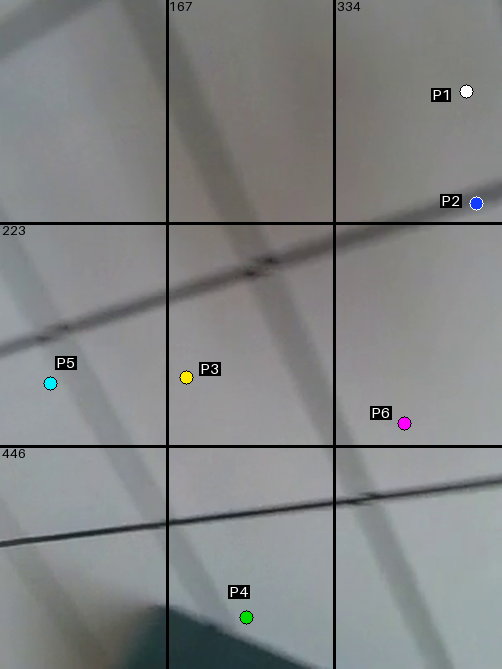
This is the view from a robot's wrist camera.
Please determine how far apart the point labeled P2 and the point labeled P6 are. Approximately 83 millimetres.
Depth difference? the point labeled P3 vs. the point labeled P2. The point labeled P3 sits 72 millimetres further back.
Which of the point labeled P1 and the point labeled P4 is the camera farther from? I'd go with the point labeled P4.
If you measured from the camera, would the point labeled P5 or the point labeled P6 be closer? Closer: the point labeled P6
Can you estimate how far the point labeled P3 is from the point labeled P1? ~144 millimetres
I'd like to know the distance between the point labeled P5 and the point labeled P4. roughly 141 millimetres
